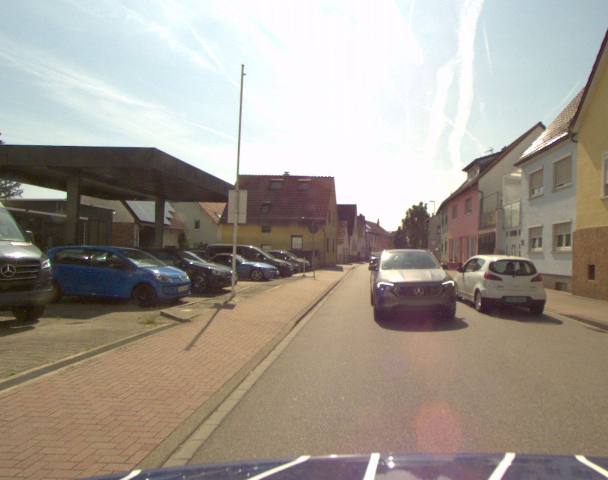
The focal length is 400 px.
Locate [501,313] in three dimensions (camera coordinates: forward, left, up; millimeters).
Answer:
(7774, -4221, -1546)

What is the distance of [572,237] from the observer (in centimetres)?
1385

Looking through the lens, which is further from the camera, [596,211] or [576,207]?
[576,207]

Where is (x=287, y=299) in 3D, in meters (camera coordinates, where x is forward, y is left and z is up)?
(13.21, 0.39, -1.93)

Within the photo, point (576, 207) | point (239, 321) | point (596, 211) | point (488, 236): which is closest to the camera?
point (239, 321)

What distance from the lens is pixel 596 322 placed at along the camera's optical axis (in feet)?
27.3

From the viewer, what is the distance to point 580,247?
1258cm

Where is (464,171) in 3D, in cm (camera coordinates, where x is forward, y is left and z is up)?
(3059, -1312, 554)

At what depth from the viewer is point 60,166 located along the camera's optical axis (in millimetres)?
13113

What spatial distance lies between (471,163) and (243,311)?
23566 millimetres

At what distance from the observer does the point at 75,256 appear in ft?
34.6

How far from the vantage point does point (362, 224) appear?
247 feet

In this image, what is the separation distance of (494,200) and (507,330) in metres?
18.8

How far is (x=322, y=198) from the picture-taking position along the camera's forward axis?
127 feet

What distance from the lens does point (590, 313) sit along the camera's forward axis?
32.6ft

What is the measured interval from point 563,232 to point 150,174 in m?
15.3

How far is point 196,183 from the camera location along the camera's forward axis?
51.7 feet

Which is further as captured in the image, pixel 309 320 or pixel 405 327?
pixel 309 320

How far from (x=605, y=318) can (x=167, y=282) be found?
36.4 ft

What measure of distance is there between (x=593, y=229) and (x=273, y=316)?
35.4ft

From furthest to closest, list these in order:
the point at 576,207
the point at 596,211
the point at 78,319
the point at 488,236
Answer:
1. the point at 488,236
2. the point at 576,207
3. the point at 596,211
4. the point at 78,319

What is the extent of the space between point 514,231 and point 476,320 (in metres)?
13.1
